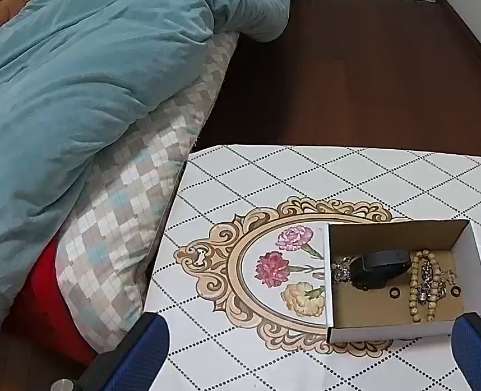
Question: Find the distance between point [84, 87] and the camera.
Answer: 47.1 centimeters.

Question: What's the distance to the open white cardboard box at [479, 265] from the camera position?
Answer: 30.9 centimeters.

Question: Estimate the camera's range to the black watch at [377, 269].
Answer: 35.7 centimeters.

Question: Can you tell me whether point [295, 319] or point [99, 352] is closer to the camera?
Answer: Point [295, 319].

Question: Report the point-to-point distance between the blue duvet at [42, 113] and the open white cardboard box at [479, 265].
Answer: 60.4 centimeters.

Question: Is the distance from the camera to point [80, 227] greater than the distance to point [413, 255]? Reply YES or NO.
Answer: YES.

Question: If you measured straight from the black watch at [377, 269] to point [44, 216] with a ruler, what would you get?
Answer: 44.0 centimeters.

Question: quick q: the blue duvet at [42, 113] under 58 centimeters from the cam? Reply YES or NO.
Answer: YES.

